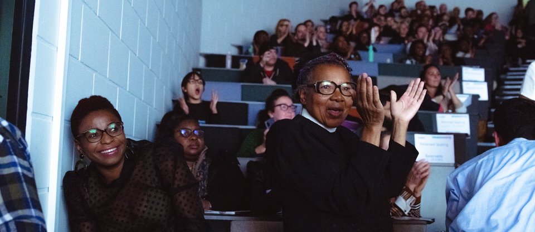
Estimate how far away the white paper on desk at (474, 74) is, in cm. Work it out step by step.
Endpoints: (461, 73), (485, 74)
True size ≈ 27.5 cm
Apparent size = √((485 − 461)² + (74 − 73)²) = 24 px
Focal length ≈ 520 px
Distance from the camera = focal length × true size ÷ apparent size = 520 × 27.5 ÷ 24 = 595.8 cm
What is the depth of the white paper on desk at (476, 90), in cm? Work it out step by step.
Endpoints: (462, 90), (488, 90)
True size ≈ 29.4 cm
Apparent size = 488 − 462 = 26 px
Distance from the camera = focal length × true size ÷ apparent size = 520 × 29.4 ÷ 26 = 588.0 cm
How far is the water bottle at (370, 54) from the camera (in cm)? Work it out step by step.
Endpoints: (370, 44), (370, 62)
True size ≈ 24.4 cm
Apparent size = 62 − 44 = 18 px
Distance from the camera = focal length × true size ÷ apparent size = 520 × 24.4 ÷ 18 = 704.9 cm
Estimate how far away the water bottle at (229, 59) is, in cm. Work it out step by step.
Endpoints: (228, 51), (228, 69)
True size ≈ 21.9 cm
Apparent size = 69 − 51 = 18 px
Distance from the camera = focal length × true size ÷ apparent size = 520 × 21.9 ÷ 18 = 632.7 cm
